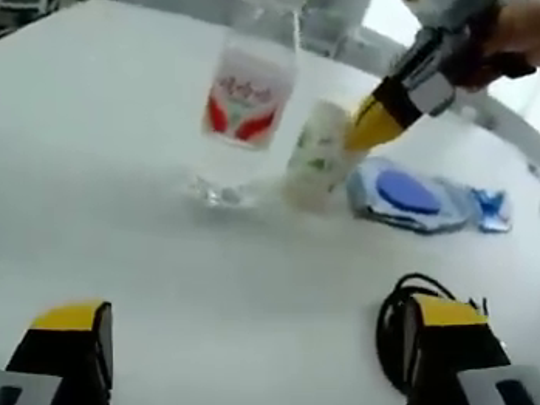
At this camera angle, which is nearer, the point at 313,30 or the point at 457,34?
the point at 457,34

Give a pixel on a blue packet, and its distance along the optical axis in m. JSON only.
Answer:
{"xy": [416, 197], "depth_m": 0.387}

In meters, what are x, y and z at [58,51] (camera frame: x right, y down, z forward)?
(-0.323, -0.223, 0.385)

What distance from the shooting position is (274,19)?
18.1 cm

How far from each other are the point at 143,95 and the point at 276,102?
0.230m

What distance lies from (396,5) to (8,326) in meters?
4.491

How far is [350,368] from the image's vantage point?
0.184m

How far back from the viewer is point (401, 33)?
3364mm

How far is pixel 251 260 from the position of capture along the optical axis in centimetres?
22.8

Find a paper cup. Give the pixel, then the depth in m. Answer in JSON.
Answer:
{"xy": [316, 152], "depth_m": 0.274}

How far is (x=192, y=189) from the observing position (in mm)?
264

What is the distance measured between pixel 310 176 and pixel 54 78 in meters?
0.329

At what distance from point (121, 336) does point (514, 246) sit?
546 millimetres

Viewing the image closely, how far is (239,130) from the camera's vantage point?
0.215 m

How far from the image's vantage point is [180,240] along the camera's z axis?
21.8 centimetres

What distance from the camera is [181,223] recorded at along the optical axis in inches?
9.08

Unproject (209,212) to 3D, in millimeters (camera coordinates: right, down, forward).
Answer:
(-46, 8, 251)

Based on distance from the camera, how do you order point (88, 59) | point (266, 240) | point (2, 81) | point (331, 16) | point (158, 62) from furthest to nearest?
point (331, 16) → point (158, 62) → point (88, 59) → point (2, 81) → point (266, 240)

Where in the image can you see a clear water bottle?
(249, 93)

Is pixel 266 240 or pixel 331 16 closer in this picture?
pixel 266 240

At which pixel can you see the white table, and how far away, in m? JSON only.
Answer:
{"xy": [31, 201], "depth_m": 0.184}
